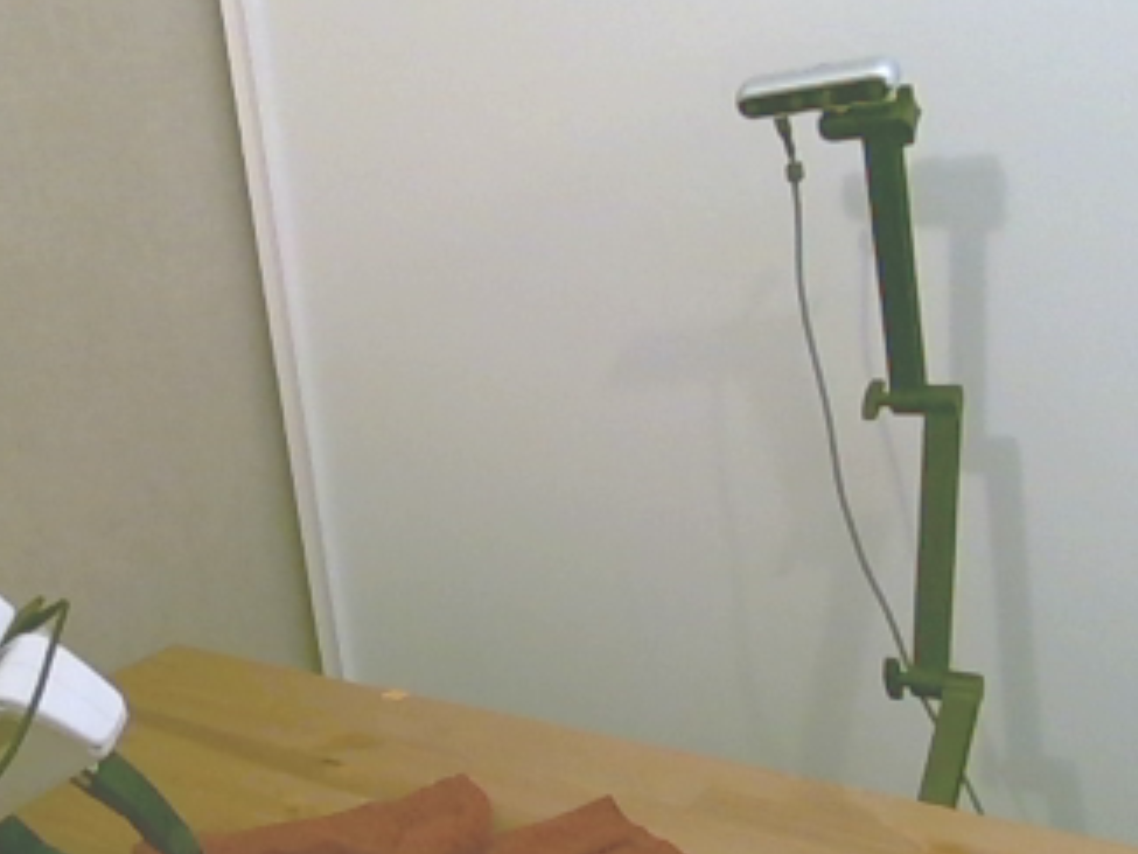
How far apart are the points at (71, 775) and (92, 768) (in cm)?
1.5
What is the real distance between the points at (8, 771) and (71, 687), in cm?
7.5
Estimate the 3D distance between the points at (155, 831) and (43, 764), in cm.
8.0
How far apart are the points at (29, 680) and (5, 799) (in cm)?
10.6
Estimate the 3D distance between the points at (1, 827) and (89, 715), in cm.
14.4
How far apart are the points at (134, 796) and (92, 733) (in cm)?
7.2
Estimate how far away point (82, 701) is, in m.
0.756
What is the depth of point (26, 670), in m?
0.747
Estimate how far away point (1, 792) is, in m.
0.804
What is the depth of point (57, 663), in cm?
76.0
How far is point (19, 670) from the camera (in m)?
0.746
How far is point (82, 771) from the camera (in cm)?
78.5
